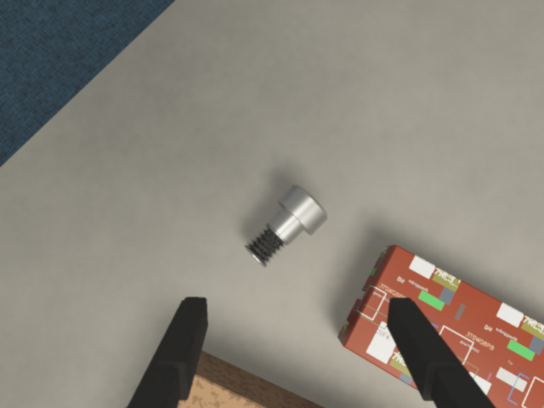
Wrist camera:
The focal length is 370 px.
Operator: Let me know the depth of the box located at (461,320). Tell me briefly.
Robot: Maybe 20.5cm.
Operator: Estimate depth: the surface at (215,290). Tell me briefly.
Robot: Approximately 24.3cm.
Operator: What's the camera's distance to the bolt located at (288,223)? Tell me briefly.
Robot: 22.3cm.
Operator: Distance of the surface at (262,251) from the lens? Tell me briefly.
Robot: 22.4cm.
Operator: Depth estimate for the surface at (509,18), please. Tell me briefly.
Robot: Close to 26.3cm.
